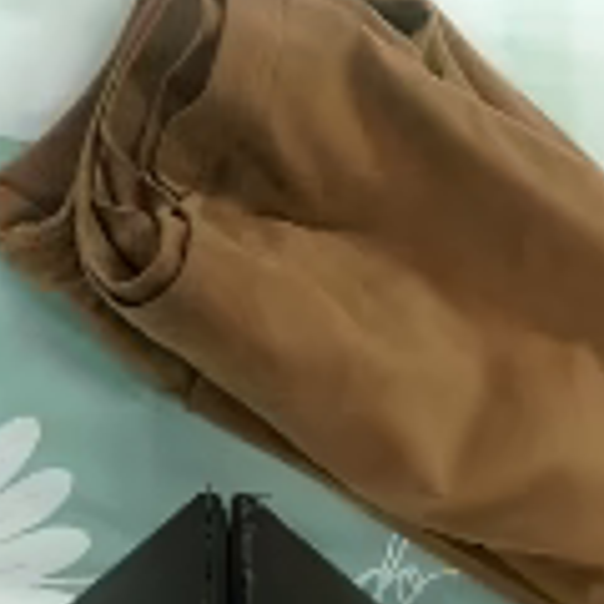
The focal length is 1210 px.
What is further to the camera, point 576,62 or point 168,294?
point 576,62

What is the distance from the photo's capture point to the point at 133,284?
358 millimetres

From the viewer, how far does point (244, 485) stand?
38.7cm

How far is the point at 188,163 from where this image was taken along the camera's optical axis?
0.39 m

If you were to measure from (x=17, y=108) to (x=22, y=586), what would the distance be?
0.464 ft

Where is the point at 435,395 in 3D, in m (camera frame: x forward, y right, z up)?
(0.397, 0.044, -0.031)

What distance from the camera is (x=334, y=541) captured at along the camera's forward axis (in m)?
0.40

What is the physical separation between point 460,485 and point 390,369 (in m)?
0.05

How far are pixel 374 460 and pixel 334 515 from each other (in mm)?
31

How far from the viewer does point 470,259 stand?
0.42 meters

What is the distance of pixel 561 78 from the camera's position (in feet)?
1.62

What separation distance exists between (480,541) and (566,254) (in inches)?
4.02

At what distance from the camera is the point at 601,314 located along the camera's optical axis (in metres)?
0.43

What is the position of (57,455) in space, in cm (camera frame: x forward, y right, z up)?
(35.3, -7.2, -4.5)

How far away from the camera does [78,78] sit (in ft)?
1.23

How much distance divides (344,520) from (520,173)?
0.13 metres

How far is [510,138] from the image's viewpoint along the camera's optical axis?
1.382 feet

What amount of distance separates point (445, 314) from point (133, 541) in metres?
0.13

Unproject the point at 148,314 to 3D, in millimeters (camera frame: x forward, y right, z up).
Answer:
(359, -46, -4)
